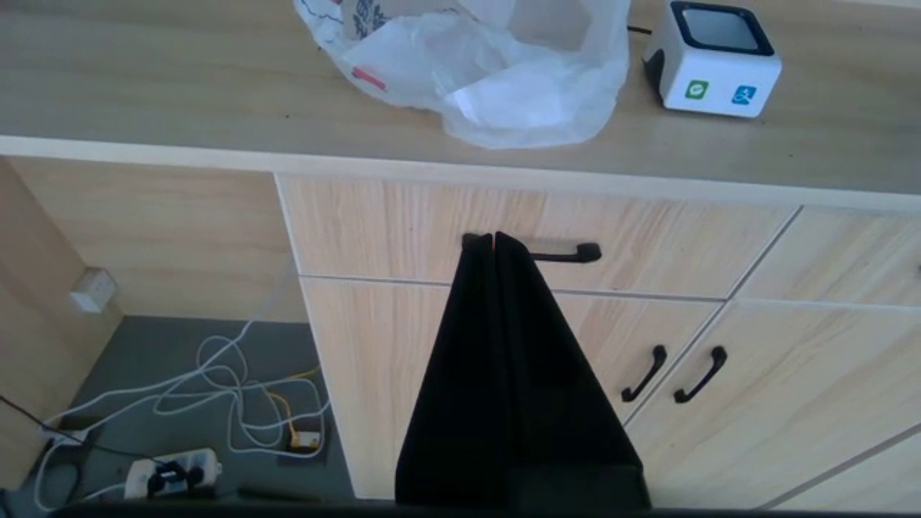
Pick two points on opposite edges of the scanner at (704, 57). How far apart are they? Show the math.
True size ~ 12.1 cm
Opposite edges: (647, 51), (781, 67)
Size in the image = sqrt((781 - 647)**2 + (67 - 51)**2) = 135 px
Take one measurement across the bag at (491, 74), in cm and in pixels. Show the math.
True size ~ 22.2 cm
Opposite edges: (344, 74), (626, 74)
Size in the image = 626 - 344 = 282 px
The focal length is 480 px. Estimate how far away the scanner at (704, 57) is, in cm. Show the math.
Depth = focal length * true size / size in the image = 480 * 12.1 / 135 = 43.0 cm
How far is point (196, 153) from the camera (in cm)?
36.1
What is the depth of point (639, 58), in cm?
52.4
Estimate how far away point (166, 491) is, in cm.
102.4
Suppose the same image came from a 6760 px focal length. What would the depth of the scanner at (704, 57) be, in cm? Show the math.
Depth = focal length * true size / size in the image = 6760 * 12.1 / 135 = 605.9 cm
